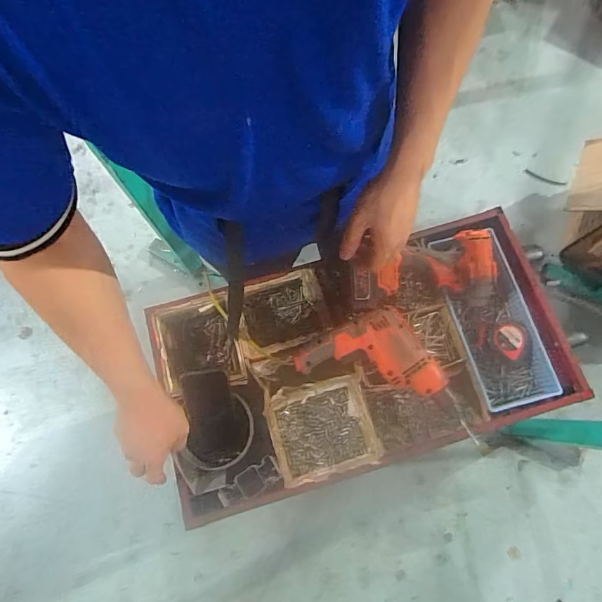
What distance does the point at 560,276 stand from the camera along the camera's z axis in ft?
4.604

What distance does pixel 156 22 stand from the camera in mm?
213

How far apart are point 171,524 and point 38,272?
109.5 centimetres

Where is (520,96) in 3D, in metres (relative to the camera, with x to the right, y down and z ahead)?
(0.911, -0.848, 1.650)

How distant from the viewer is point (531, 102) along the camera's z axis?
64.66 inches

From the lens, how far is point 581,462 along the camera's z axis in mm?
1204

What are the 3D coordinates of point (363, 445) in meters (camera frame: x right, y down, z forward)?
(0.101, 0.232, 0.647)

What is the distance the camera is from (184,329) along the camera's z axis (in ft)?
2.344

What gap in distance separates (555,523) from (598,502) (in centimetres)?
14.4

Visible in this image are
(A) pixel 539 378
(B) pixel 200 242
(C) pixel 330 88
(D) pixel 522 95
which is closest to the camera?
(C) pixel 330 88

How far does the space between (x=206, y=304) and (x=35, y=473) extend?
1.032 m

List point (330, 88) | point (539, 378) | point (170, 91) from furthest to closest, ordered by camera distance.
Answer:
point (539, 378) > point (330, 88) > point (170, 91)

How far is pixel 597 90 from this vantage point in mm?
1643

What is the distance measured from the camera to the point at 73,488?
4.106ft

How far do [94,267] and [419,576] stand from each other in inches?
49.04

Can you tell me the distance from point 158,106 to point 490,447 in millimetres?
1339

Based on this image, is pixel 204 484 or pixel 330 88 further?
pixel 204 484

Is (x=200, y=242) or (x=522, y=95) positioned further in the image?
(x=522, y=95)

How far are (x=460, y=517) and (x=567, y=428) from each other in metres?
0.455

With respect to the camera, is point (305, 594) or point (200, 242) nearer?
point (200, 242)

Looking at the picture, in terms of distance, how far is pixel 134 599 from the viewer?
113.6 cm

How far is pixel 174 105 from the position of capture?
0.266 meters

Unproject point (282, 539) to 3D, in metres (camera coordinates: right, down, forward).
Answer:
(-0.058, 0.730, 1.232)
